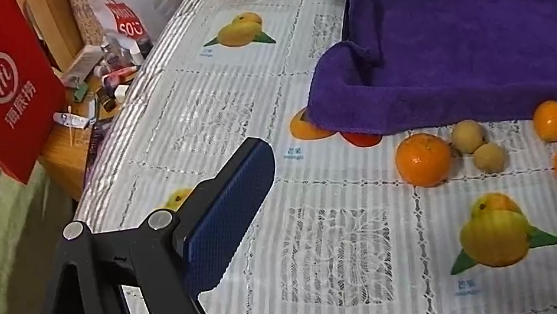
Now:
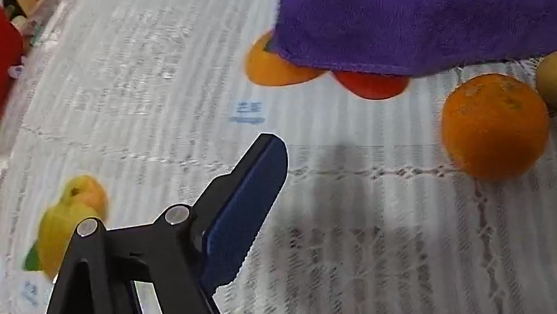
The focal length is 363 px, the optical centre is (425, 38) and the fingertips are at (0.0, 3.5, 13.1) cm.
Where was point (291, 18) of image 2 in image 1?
[316, 102]
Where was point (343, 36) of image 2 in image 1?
[345, 113]
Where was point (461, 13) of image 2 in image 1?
[407, 102]
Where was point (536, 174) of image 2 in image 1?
[448, 186]
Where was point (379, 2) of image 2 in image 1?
[363, 96]
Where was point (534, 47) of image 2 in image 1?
[452, 118]
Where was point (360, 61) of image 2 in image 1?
[355, 126]
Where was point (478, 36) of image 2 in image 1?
[418, 114]
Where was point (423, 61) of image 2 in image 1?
[388, 127]
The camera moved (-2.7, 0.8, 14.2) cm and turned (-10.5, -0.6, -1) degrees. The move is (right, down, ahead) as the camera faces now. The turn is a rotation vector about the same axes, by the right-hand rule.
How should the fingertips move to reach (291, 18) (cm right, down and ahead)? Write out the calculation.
Same point in image 1: (316, 102)
Lens distortion: small
Without the rotation = (316, 102) rotated by (10.5, 0.6, 1) degrees = (321, 33)
Parallax in x = 321 − 291 = 30 px
Pixels from centre = 321 − 425 = -104 px
Depth = (focal length × move right − pixels from centre × move ahead) / parallax = (363 × (-2.7) − (-104) × 14.2) / 30 = (-980.1 − (-1476.8)) / 30 = 496.7 / 30 = 16.6 cm
Right of the camera ≈ -6.5 cm
Down from the camera ≈ -1.0 cm
From the fingertips = (right, down, depth) − fingertips = (-6.5, -1.0, 16.6) − (0.0, 3.5, 13.1) = (-6.5, -4.5, 3.5) cm
Between the fingers? no
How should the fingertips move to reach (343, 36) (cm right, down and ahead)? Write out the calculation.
Same point in image 1: (345, 113)
Lens distortion: small
Without the rotation = (345, 113) rotated by (10.5, 0.6, 1) degrees = (350, 44)
Parallax in y = 44 − 36 = 8 px, too small to triangulate
Estimated depth ≈ 15.7 cm
Right of the camera = (x − centre x) × depth / focal length = (343 − 425) × 15.7 / 363 = -3.5 cm
Down from the camera = (y − centre y) × depth / focal length = (36 − 38) × 15.7 / 363 = -0.1 cm
From the fingertips = (right, down, depth) − fingertips = (-3.5, -0.1, 15.7) − (0.0, 3.5, 13.1) = (-3.5, -3.6, 2.6) cm
Between the fingers? no
